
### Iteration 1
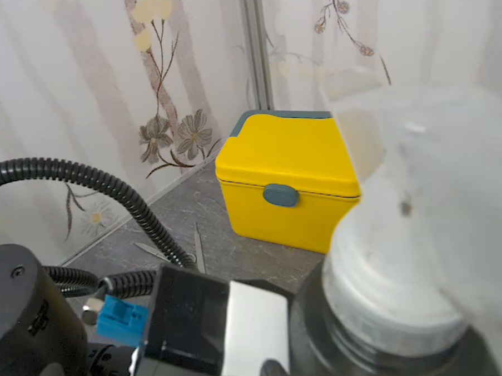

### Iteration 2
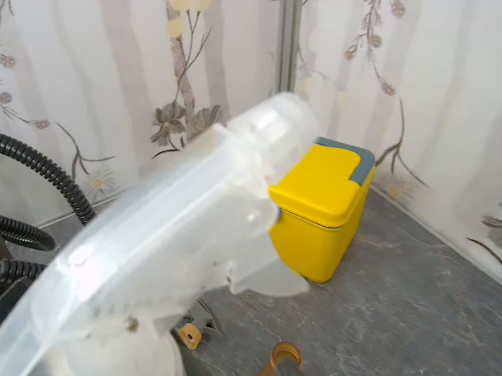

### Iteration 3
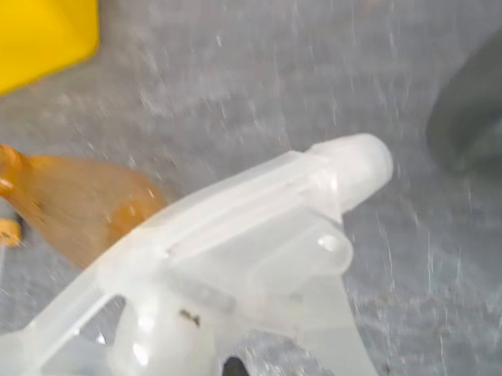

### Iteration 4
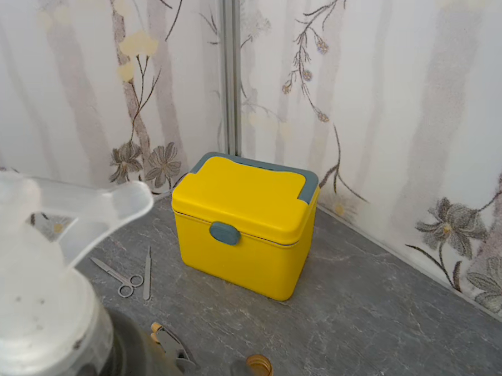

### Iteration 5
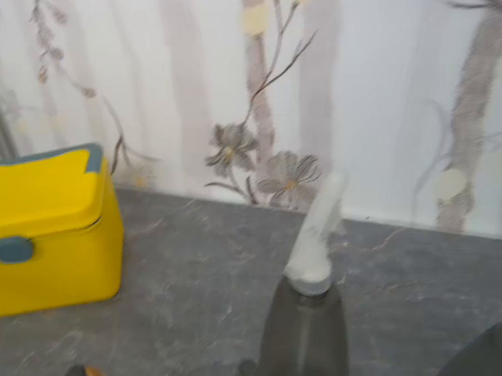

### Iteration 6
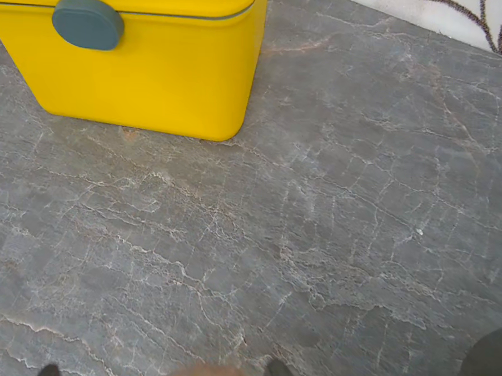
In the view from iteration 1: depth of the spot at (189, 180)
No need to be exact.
roughly 801 millimeters
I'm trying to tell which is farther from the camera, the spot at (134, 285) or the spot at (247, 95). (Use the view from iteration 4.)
the spot at (247, 95)
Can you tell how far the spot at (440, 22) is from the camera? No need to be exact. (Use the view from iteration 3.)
roughly 357 millimeters
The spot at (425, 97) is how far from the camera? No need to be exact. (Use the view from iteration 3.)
roughly 341 millimeters
